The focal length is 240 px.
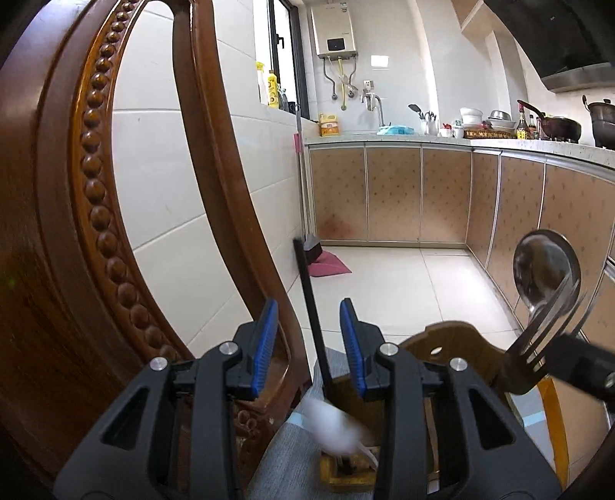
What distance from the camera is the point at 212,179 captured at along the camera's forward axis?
0.146m

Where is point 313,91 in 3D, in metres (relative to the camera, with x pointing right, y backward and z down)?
(0.050, -1.741, -1.340)

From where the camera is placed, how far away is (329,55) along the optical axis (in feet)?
4.905

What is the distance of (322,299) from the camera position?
3.744 feet

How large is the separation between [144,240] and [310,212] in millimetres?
1192

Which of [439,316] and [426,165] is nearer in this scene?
[439,316]

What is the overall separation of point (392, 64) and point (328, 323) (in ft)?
6.488

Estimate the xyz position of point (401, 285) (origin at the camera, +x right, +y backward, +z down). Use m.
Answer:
(0.501, -1.168, 0.212)

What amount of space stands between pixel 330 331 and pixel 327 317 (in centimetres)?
10.0

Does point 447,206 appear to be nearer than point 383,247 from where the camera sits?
Yes

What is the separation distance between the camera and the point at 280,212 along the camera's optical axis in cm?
109.5

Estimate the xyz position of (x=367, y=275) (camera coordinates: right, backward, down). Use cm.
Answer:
(34.2, -130.2, 16.8)

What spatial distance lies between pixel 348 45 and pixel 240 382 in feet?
7.070

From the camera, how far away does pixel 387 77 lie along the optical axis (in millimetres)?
1491

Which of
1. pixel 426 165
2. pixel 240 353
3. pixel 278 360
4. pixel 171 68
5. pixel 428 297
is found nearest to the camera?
pixel 240 353

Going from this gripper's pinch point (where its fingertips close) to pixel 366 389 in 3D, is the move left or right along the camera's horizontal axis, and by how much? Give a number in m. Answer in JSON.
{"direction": "right", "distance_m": 0.018}

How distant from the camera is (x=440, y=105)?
1.258m

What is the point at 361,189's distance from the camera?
4.900 feet

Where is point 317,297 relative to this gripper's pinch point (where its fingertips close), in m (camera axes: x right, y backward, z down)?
(0.050, -1.031, 0.225)

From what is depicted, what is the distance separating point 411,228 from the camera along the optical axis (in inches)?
58.74

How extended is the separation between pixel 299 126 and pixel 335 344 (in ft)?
3.462

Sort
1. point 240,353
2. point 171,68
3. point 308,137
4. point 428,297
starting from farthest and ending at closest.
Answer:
point 308,137 > point 428,297 > point 171,68 > point 240,353

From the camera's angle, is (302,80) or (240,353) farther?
(302,80)

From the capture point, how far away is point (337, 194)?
1561 millimetres

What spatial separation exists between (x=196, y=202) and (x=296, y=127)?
871 millimetres

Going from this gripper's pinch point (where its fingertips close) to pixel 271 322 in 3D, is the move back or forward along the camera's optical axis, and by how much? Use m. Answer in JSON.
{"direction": "back", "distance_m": 0.030}

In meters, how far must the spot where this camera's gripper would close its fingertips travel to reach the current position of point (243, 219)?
0.075
